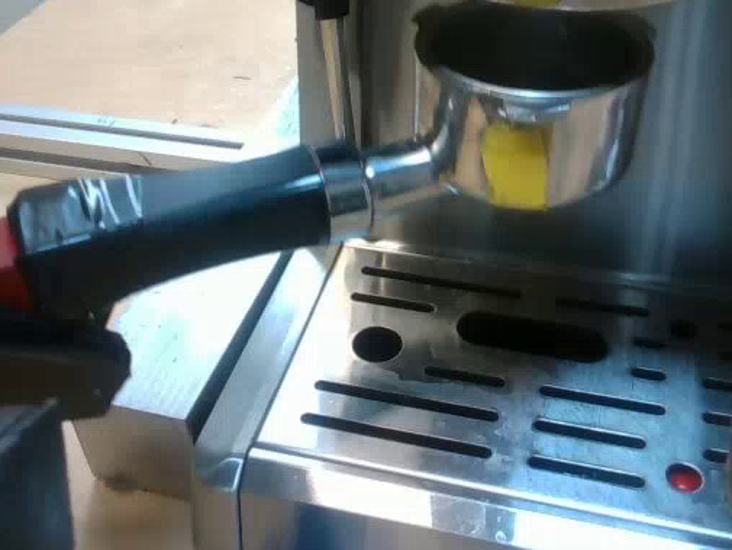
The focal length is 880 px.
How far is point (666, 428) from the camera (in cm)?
29.9
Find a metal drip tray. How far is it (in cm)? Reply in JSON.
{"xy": [516, 418], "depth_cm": 30.3}
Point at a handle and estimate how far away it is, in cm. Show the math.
Location: (100, 240)
Endpoints: (20, 260), (328, 200)
Span in pixels = sqrt((328 - 20)^2 + (260 - 200)^2) = 314 px
Physical span: about 7.3 cm
Depth = focal length * physical span / span in pixels = 880 * 7.3 / 314 = 20.5 cm
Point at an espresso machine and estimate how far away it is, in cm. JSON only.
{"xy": [535, 356], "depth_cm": 32.6}
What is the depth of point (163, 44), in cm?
65.7
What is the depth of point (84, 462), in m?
0.36
